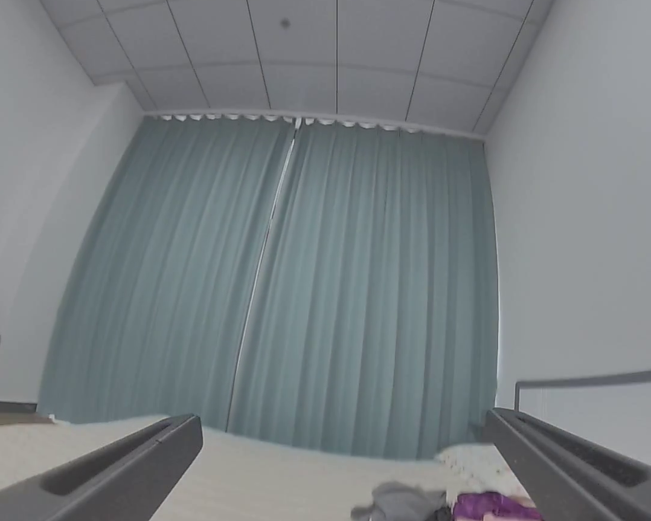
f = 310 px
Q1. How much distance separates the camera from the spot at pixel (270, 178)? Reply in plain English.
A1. Approximately 2.45 m.

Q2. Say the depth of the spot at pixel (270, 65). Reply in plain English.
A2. Its depth is about 2.22 m.

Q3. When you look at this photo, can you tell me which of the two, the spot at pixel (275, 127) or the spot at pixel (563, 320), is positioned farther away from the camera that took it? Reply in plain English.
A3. That would be the spot at pixel (275, 127).

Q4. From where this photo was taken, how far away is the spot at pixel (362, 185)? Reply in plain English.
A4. Roughly 2.41 m.

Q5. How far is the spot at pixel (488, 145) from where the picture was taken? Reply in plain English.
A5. Depth: 2.45 m.

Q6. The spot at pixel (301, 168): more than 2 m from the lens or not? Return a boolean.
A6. True

